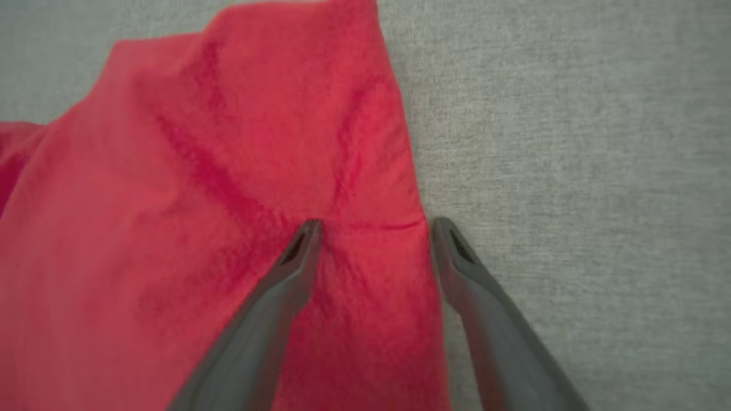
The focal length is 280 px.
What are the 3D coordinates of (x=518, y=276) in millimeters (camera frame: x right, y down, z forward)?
(49, 24, 90)

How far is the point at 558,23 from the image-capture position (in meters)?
0.10

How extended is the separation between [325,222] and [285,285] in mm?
33

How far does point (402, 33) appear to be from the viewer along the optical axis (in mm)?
111

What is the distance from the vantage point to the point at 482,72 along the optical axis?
0.334ft

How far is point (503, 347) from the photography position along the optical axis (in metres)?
0.06

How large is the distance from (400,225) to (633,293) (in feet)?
0.24

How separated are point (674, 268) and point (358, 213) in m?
0.10

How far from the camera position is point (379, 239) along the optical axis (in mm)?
100

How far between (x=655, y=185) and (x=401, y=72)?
0.09 m

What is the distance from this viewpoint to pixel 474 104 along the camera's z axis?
0.329ft

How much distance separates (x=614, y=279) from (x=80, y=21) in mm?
297

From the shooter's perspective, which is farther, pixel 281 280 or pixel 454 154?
pixel 454 154

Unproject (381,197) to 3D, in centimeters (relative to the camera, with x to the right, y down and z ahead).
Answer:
(0.6, -0.2, 9.8)

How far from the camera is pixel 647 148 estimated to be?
87 millimetres

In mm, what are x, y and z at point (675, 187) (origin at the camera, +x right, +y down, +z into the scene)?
(98, -5, 84)

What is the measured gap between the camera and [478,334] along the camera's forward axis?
6.8 cm

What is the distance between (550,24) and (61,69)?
10.03 inches

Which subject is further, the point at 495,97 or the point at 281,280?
the point at 495,97

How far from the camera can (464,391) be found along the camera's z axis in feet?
0.29

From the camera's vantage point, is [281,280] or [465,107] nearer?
[281,280]
